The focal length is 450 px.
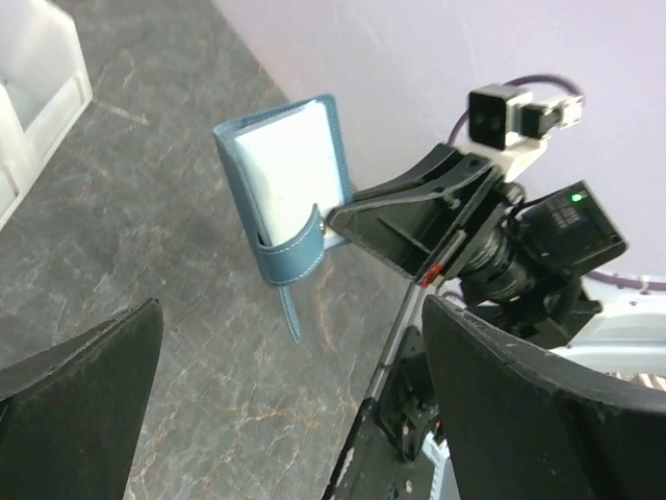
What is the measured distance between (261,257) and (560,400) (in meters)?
0.16

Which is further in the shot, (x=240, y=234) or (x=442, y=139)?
(x=442, y=139)

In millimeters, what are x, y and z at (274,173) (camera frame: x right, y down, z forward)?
(-33, -42, 248)

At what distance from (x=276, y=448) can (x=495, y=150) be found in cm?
29.2

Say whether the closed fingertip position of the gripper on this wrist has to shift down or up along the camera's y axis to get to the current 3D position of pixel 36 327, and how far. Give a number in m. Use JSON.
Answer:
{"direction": "down", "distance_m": 0.030}

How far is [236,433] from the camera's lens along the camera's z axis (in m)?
0.34

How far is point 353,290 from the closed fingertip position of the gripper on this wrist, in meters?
0.45

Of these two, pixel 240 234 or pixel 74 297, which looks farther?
pixel 240 234

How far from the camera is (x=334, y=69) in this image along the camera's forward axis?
0.75 m

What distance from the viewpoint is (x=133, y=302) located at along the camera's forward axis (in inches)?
13.05

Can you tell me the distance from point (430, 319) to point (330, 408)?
32.5cm

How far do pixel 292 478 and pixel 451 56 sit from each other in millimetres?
616

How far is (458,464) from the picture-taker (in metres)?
0.12

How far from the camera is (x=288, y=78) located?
2.547 ft

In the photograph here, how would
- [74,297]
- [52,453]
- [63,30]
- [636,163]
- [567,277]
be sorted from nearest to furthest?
1. [52,453]
2. [74,297]
3. [63,30]
4. [567,277]
5. [636,163]

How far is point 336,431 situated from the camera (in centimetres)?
42.8

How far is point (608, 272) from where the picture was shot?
45.0cm

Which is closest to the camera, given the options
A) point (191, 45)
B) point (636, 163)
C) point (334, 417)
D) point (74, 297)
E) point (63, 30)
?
point (74, 297)

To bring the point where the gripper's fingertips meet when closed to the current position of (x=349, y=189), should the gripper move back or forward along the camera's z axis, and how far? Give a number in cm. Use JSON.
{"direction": "forward", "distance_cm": 15.0}

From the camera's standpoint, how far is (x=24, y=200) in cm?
30.5

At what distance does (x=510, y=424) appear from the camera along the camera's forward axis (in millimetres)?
92

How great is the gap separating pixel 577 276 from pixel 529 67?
1.383 feet

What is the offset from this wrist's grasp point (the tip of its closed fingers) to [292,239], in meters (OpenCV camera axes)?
(-0.005, -0.024, 0.064)

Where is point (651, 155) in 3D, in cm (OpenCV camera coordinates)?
(44.4, -13.2, 66.3)

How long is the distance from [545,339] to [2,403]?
1.409 ft

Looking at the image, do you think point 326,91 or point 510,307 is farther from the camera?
point 326,91

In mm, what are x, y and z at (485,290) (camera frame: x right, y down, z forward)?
(126, 33, 386)
